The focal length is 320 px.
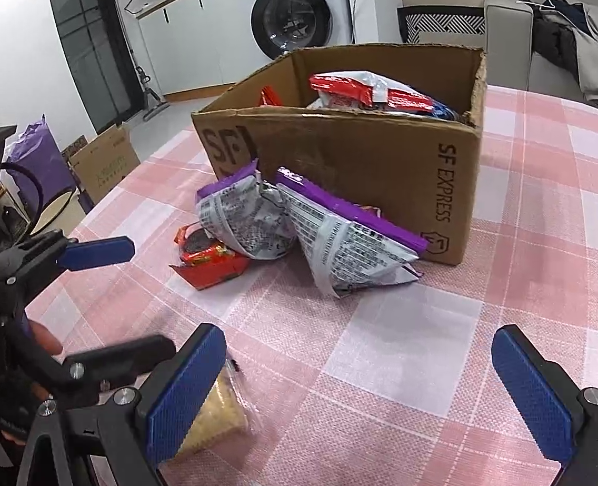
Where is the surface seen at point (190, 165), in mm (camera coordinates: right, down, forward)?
(-169, -116, 468)

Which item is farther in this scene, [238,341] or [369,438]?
[238,341]

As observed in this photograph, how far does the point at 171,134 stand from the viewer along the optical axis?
7.283 ft

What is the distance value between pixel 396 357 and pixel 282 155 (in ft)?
0.560

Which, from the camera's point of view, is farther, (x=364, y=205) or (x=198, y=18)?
(x=198, y=18)

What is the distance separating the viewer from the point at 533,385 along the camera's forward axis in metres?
0.066

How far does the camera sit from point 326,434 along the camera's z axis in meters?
0.177

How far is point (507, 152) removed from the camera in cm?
32.3

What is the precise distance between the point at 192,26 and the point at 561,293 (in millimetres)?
2811

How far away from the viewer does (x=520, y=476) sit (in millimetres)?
119

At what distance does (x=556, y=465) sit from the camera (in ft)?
0.369

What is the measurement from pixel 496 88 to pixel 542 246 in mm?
403

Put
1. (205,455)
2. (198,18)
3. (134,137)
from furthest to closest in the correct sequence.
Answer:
(134,137), (198,18), (205,455)

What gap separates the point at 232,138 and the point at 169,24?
2.810 m

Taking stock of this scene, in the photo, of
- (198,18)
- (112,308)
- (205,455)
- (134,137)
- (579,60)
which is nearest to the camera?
(205,455)

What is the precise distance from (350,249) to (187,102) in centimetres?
308.1

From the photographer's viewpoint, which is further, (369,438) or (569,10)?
(569,10)

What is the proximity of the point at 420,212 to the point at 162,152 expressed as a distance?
0.497 meters

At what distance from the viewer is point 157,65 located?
2572mm

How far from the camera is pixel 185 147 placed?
52.6 centimetres

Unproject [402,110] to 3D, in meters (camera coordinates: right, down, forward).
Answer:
(0.082, -0.110, 0.241)

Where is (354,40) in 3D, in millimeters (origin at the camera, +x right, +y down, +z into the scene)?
(294, -1270, 1722)

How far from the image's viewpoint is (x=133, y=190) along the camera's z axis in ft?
1.560
